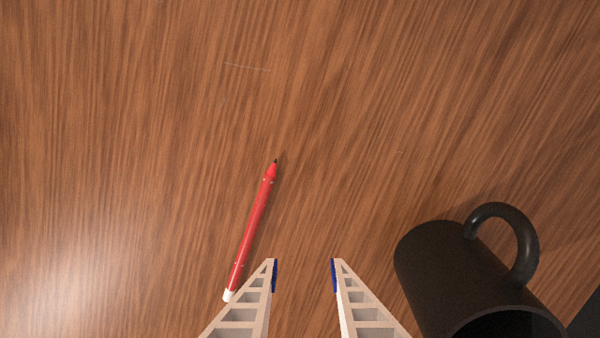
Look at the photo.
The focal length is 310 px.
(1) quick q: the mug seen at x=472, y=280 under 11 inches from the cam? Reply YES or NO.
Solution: YES
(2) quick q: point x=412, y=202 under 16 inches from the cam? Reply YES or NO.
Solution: YES
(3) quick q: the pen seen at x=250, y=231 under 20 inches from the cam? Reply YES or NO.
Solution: YES
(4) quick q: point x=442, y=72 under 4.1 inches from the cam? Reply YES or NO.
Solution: NO
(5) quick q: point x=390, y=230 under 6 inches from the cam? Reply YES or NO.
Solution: NO
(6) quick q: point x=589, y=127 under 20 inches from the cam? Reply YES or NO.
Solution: YES
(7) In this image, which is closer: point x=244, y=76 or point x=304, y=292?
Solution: The nearer one is point x=244, y=76.
